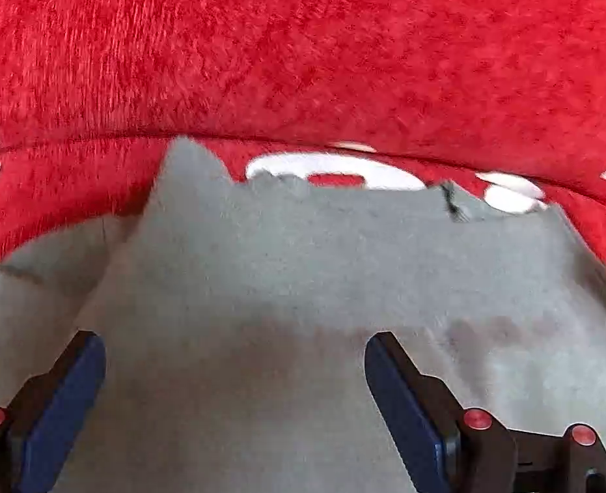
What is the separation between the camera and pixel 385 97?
220 millimetres

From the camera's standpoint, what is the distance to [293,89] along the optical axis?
0.205 metres

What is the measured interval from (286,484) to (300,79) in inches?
7.54

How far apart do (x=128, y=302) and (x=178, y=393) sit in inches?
1.78

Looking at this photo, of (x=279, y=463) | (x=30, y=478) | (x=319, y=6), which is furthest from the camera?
(x=319, y=6)

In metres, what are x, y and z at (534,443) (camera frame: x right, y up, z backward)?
(0.055, -0.045, -0.073)

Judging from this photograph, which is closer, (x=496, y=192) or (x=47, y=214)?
(x=47, y=214)

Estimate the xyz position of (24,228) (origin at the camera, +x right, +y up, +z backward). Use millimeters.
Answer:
(-150, 8, -179)

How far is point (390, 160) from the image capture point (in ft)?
0.977

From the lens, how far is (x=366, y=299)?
0.708ft

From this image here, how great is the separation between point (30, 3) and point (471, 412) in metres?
0.230

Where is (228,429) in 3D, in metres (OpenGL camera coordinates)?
(-0.028, -0.074, -0.148)

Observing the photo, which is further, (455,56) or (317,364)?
(455,56)

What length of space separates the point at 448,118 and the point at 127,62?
0.652ft

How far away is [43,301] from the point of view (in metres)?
0.145

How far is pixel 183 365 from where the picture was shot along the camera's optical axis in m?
0.157

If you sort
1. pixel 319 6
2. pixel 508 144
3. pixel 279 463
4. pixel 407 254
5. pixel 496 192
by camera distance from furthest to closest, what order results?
1. pixel 496 192
2. pixel 508 144
3. pixel 407 254
4. pixel 319 6
5. pixel 279 463

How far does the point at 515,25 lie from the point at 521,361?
7.98 inches

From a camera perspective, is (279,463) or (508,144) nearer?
(279,463)

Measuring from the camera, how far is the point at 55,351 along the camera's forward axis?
136 mm

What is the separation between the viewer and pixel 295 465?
14.7cm

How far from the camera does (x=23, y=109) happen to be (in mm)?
176

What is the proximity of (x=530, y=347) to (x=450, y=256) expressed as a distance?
85 millimetres
